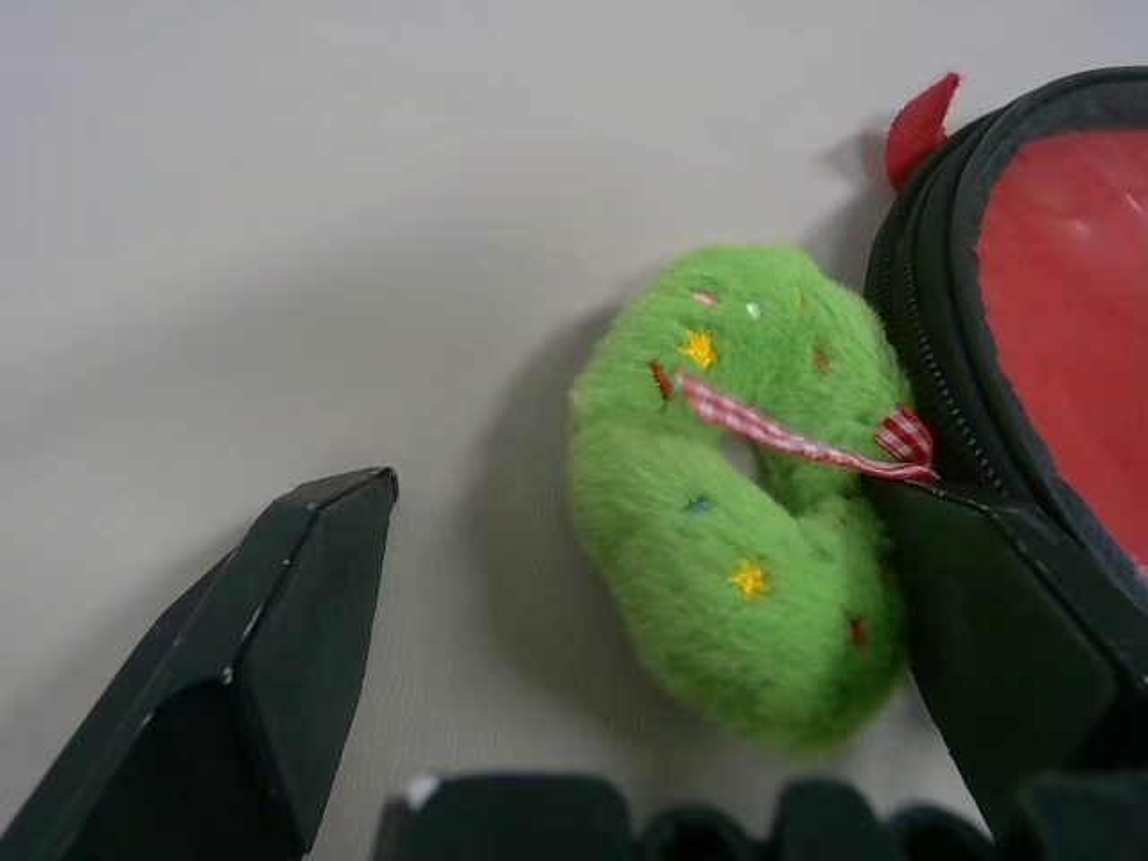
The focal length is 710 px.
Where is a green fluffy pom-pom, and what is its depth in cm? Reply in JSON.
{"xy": [756, 591], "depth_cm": 8.6}
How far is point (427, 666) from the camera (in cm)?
9.6
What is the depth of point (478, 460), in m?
0.111
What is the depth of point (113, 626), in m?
0.091
